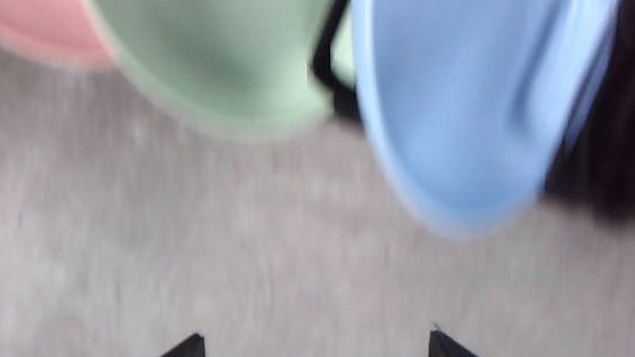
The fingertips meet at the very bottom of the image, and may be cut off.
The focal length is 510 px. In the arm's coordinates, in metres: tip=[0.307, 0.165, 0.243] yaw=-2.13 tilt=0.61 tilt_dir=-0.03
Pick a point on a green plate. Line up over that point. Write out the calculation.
Green plate: pixel (215, 34)
Spot straight below the gripper: (427, 322)
Gap right in the image ≈ -0.105 m
Gap up in the image ≈ 0.163 m
Image right, in the arm's axes = (cos(yaw), sin(yaw)) = (cos(-2.13), sin(-2.13)) = (-0.531, -0.848)
Image up, in the arm's axes = (-sin(yaw), cos(yaw)) = (0.848, -0.531)
Move = gap right · image right + gap up · image up = -0.105 · (-0.531, -0.848) + 0.163 · (0.848, -0.531) = (0.194, 0.002) m
New position = tip + move = (0.307, 0.165) + (0.194, 0.002) = (0.501, 0.167) m
Distance to move = √(0.194² + 0.002²) = 0.194 m
Lined up to begin with (within 0.02 m)? 0.194 ≥ 0.02, so no
